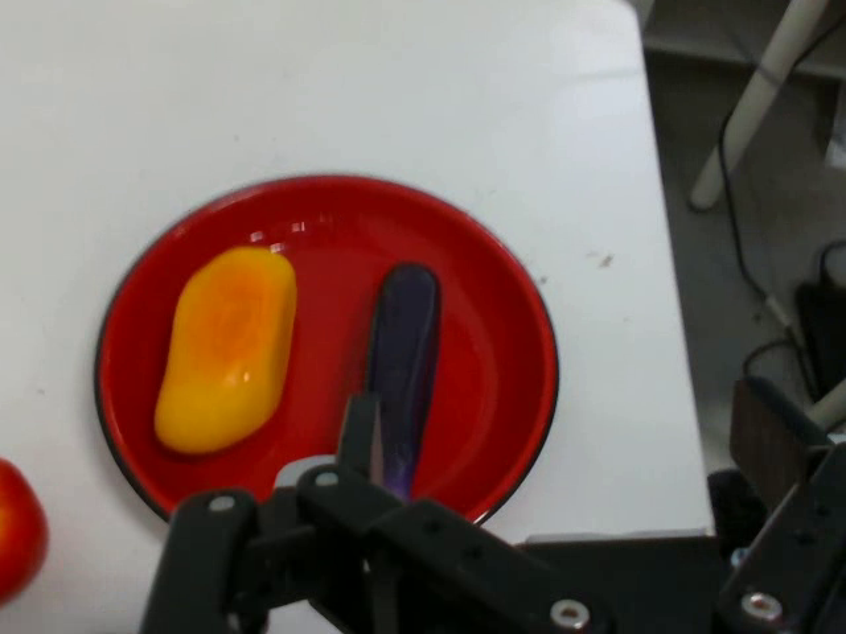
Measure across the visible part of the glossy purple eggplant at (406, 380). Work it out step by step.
Physical span: about 3.7 cm
Edge pixels: (366, 375), (433, 384)
Apparent span = sqrt((433 - 366)^2 + (384 - 375)^2) = 68 px
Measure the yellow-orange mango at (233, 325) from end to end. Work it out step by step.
Physical span: about 11.7 cm
Edge pixels: (207, 454), (250, 247)
Apparent span = sqrt((250 - 207)^2 + (454 - 247)^2) = 211 px
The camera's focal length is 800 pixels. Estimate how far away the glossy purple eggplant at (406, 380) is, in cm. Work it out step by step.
Distance from the camera = focal length * physical span / apparent span = 800 * 3.7 / 68 = 43.5 cm
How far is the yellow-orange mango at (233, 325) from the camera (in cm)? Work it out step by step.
Distance from the camera = focal length * physical span / apparent span = 800 * 11.7 / 211 = 44.4 cm
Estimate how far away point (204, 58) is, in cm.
59.4
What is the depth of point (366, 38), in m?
0.625
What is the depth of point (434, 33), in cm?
63.8
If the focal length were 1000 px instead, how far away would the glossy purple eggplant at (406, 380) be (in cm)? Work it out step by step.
Distance from the camera = focal length * physical span / apparent span = 1000 * 3.7 / 68 = 54.4 cm
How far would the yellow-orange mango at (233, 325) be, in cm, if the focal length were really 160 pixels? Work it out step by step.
Distance from the camera = focal length * physical span / apparent span = 160 * 11.7 / 211 = 8.9 cm
